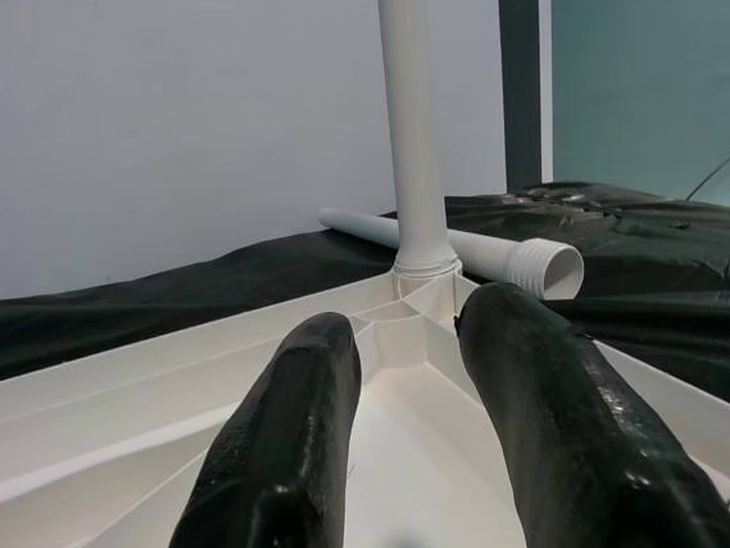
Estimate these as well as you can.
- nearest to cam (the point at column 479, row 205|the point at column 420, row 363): The point at column 420, row 363.
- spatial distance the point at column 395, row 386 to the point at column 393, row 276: 4.5 in.
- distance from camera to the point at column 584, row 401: 2.5 in.
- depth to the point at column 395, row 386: 12.9 in.
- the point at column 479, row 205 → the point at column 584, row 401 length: 26.3 in.
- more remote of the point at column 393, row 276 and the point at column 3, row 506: The point at column 393, row 276.
